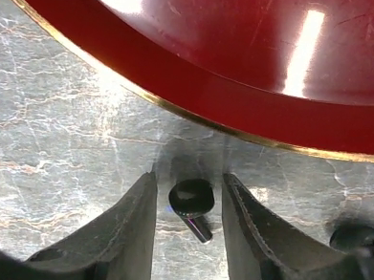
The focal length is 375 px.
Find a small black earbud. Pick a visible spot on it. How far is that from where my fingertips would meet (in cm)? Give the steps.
Where the fingertips would meet: at (189, 182), depth ≈ 14.9 cm
Small black earbud: at (192, 201), depth ≈ 14.6 cm
Forward = object depth − fingertip depth = 14.6 − 14.9 = -0.3 cm
Right of the fingertips ≈ 0.1 cm
Down from the fingertips ≈ 0.7 cm
Distance = √(forward² + right² + down²) = √((-0.3)² + 0.1² + 0.7²) = 0.8 cm
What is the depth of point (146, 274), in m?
0.113
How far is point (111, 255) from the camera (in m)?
0.072
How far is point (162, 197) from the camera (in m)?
0.158
